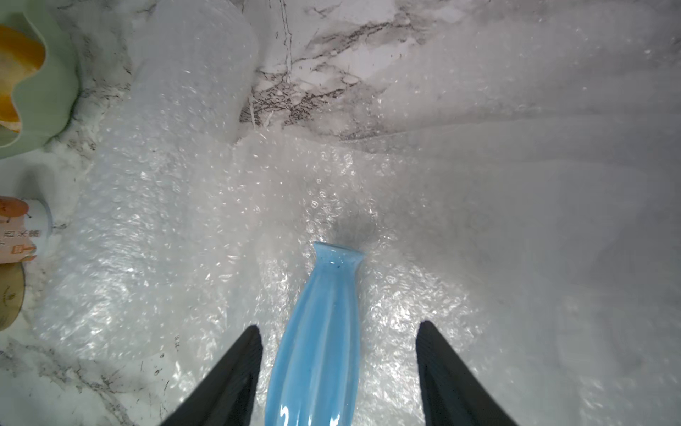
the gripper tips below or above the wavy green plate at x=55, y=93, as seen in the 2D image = Below.
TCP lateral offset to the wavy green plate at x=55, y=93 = 30.9 cm to the left.
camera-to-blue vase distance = 12.1 cm.
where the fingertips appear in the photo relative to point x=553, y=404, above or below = Above.
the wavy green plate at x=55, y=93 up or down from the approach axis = Up.
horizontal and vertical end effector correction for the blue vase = 0.9 cm to the left / 3.6 cm down.
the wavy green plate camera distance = 26.4 cm.
